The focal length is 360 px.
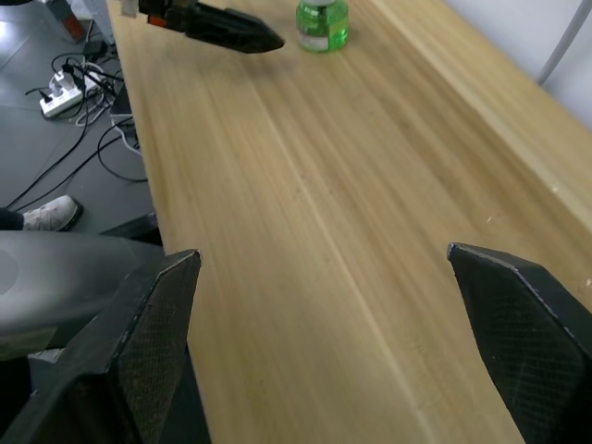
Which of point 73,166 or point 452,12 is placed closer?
point 452,12

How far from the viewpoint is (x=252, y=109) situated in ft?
0.888

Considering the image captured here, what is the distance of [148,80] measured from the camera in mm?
299

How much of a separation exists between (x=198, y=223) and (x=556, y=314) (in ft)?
0.653

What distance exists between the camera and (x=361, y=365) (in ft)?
0.591

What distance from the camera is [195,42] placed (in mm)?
318

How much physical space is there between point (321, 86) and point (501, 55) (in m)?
0.144

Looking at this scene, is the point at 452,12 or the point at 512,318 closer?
the point at 512,318

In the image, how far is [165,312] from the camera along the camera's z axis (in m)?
0.075

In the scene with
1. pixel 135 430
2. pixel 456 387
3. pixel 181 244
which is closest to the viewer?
pixel 135 430

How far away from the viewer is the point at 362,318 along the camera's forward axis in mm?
191

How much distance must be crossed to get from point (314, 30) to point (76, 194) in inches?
38.58

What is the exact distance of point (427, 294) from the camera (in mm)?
194

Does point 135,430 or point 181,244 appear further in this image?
point 181,244

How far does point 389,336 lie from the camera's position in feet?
0.608

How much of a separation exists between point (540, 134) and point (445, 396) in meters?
0.184

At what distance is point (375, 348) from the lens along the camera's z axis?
0.183m

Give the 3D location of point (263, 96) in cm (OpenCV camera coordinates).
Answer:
(-2.7, -9.9, 27.6)

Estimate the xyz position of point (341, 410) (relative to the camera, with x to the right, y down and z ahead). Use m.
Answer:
(0.021, 0.088, 0.172)

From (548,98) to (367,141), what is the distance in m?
0.136

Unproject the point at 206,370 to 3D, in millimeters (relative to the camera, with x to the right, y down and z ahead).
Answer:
(-48, 76, 187)

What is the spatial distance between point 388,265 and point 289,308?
60mm

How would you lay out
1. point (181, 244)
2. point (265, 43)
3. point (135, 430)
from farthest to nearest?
point (265, 43), point (181, 244), point (135, 430)
